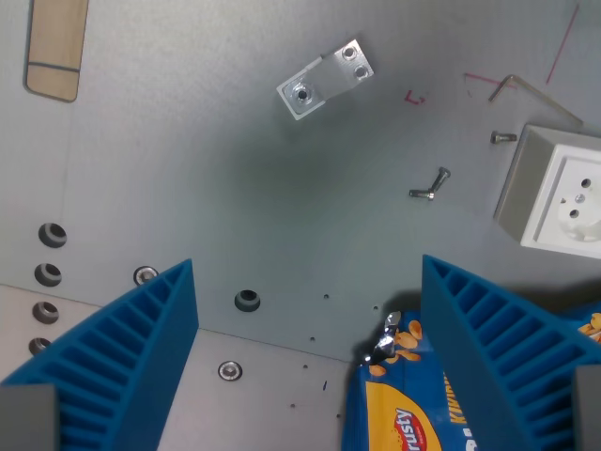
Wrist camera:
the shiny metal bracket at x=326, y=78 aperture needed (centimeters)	2.2
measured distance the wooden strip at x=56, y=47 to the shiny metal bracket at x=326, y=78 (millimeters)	140
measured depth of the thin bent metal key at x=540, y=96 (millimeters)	312
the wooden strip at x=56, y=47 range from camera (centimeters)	29.8
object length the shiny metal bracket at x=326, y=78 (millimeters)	47
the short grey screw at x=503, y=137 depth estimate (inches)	12.6
